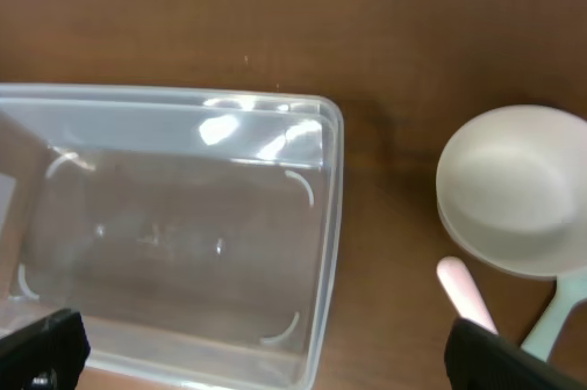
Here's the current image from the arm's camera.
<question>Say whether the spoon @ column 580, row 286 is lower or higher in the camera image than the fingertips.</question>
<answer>Higher.</answer>
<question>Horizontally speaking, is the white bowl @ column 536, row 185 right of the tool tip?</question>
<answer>Yes.</answer>
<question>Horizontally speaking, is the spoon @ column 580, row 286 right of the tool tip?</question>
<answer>Yes.</answer>
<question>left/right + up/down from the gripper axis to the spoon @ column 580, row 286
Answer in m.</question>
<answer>0.228 m to the right and 0.091 m down.</answer>
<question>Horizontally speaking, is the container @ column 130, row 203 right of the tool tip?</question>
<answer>No.</answer>
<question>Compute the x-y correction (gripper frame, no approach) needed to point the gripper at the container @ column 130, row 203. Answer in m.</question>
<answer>0.125 m to the left and 0.075 m down.</answer>
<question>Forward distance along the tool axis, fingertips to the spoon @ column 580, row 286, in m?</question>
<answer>0.150 m.</answer>
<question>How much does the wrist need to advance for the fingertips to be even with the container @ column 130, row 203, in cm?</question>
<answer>25.6 cm.</answer>
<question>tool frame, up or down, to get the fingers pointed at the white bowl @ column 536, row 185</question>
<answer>Down.</answer>
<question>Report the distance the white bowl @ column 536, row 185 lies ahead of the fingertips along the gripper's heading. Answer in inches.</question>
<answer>8.1 in.</answer>
